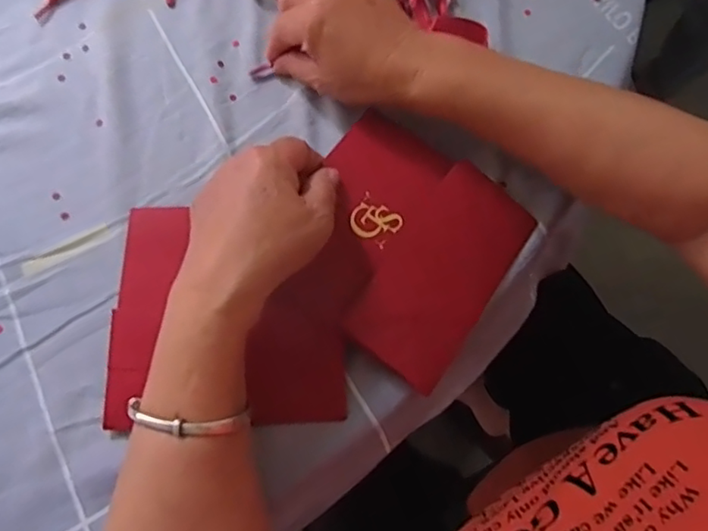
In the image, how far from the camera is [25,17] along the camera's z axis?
46.3 centimetres

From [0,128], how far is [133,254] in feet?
0.49

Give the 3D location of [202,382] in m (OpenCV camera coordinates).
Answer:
(-0.073, 0.055, 0.295)

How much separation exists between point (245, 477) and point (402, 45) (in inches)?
10.32

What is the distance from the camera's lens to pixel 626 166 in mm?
333

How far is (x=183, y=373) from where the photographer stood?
298 mm

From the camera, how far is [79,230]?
40.6 cm

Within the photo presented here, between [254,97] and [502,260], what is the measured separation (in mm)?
215

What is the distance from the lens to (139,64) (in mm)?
442

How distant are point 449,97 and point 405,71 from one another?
3.2cm

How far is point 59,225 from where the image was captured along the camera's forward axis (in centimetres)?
40.7

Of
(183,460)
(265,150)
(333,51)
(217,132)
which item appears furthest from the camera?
(217,132)

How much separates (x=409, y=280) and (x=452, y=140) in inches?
4.09

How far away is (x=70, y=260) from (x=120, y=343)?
0.08 meters

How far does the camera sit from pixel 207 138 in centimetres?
42.1

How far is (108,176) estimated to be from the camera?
0.42 m

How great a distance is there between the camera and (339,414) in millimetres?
362

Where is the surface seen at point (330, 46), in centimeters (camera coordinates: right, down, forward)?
(-1.5, -13.9, 36.5)

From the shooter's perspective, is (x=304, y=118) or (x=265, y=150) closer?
(x=265, y=150)

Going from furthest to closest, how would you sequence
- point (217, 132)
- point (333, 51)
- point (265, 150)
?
point (217, 132) > point (333, 51) > point (265, 150)

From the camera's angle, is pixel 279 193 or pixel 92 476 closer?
pixel 279 193

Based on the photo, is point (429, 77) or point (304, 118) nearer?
point (429, 77)

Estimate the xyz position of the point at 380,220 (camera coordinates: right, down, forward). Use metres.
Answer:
(0.017, -0.030, 0.380)
